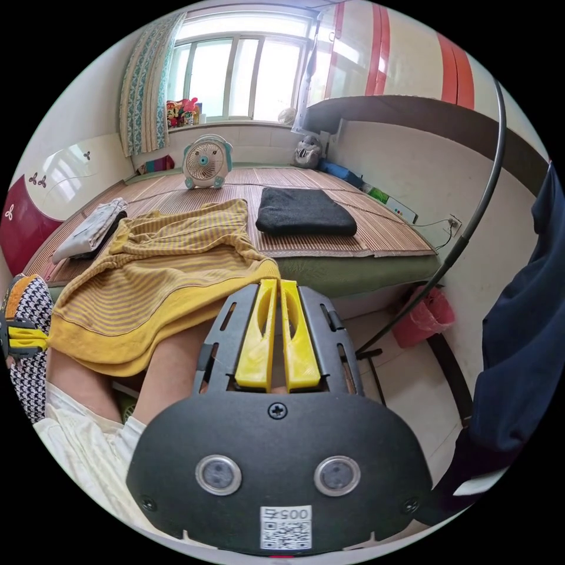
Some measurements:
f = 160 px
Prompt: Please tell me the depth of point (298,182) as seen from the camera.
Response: 114.0 cm

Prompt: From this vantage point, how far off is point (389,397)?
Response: 70.9 cm

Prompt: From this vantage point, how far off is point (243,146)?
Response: 157.4 cm

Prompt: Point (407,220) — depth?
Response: 106.5 cm

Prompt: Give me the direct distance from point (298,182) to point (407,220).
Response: 93.3 cm

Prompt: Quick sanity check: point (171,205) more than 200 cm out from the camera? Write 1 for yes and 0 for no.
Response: 0

